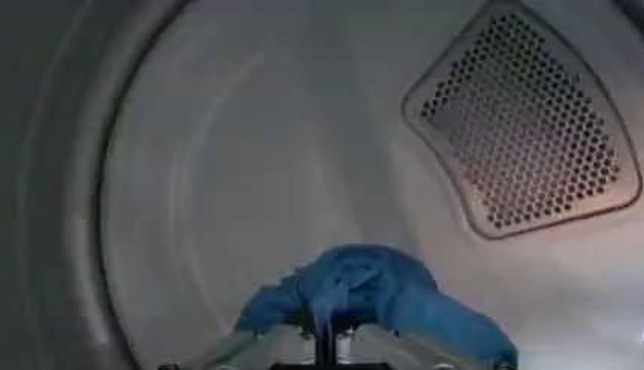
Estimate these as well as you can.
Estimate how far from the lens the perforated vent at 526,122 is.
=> 20.0 in
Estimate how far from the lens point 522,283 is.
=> 20.1 in
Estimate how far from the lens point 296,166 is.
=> 21.1 in
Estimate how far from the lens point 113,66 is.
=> 19.4 in
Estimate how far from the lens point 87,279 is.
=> 20.1 in
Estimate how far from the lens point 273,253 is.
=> 21.2 in
